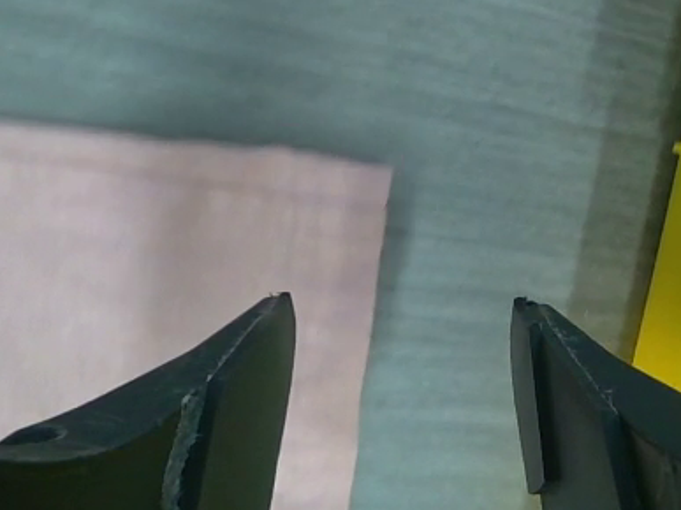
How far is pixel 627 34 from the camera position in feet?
0.68

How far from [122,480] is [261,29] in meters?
0.14

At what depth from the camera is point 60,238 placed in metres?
0.18

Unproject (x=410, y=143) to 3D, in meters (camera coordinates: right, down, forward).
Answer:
(0.021, -0.032, 0.198)

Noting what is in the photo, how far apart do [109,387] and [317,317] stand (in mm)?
58

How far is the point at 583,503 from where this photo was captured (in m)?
0.10

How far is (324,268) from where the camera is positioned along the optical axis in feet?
0.65

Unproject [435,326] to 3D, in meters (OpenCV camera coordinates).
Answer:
(0.029, 0.022, 0.208)

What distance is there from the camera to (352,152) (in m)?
0.20

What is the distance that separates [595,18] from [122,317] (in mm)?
163

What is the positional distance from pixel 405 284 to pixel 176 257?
0.07 metres

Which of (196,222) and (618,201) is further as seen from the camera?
(618,201)

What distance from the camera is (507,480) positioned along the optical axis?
8.70 inches

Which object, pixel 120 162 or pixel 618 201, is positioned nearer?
pixel 120 162

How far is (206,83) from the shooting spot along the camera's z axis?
7.27 inches

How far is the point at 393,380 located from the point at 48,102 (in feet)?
0.39

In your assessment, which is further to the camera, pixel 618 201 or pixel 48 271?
pixel 618 201

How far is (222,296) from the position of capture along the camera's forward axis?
0.19 m

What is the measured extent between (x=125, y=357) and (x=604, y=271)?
0.15 m

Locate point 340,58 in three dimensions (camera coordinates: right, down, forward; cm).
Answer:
(0.0, -5.4, 19.0)

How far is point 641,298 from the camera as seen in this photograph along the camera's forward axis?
221mm
